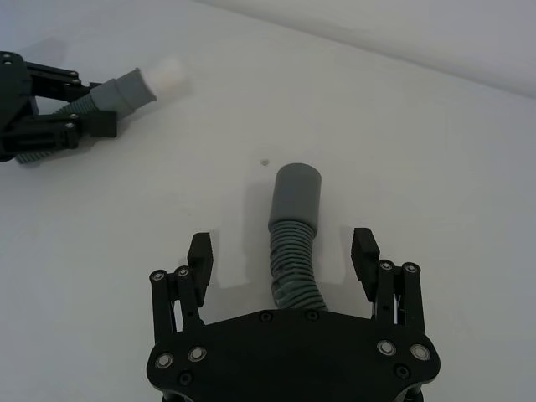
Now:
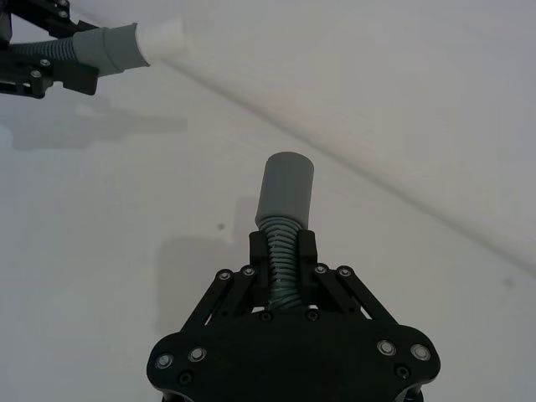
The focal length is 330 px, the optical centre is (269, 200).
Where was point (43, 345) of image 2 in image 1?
[81, 325]
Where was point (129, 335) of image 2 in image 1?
hidden
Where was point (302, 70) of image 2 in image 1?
out of view
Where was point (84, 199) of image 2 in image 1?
[99, 170]
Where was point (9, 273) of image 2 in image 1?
[39, 257]
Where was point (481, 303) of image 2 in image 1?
out of view
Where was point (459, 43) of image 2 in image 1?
out of view
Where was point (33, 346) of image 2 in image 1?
[71, 327]
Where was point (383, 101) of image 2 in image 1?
out of view
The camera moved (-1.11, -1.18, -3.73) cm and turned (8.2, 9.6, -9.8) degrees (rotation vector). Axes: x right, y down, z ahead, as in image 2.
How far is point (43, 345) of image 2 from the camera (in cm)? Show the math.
Same point in image 1: (81, 325)
Lens distortion: small
Without the rotation = (81, 325) rotated by (-8.2, -9.6, 9.8) degrees = (-45, 357)
Parallax in x = -45 - 43 = -88 px
Pixels from centre = -45 - 269 = -314 px
Depth = (focal length * move right - pixels from centre * move ahead) / parallax = (330 * (-1.11) - (-314) * (-3.73)) / (-88) = (-366.3 - 1171.22) / (-88) = -1537.52 / (-88) = 17.5 cm
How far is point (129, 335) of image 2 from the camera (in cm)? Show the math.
Same point in image 1: hidden, so can't triangulate
Estimated depth: about 18.5 cm
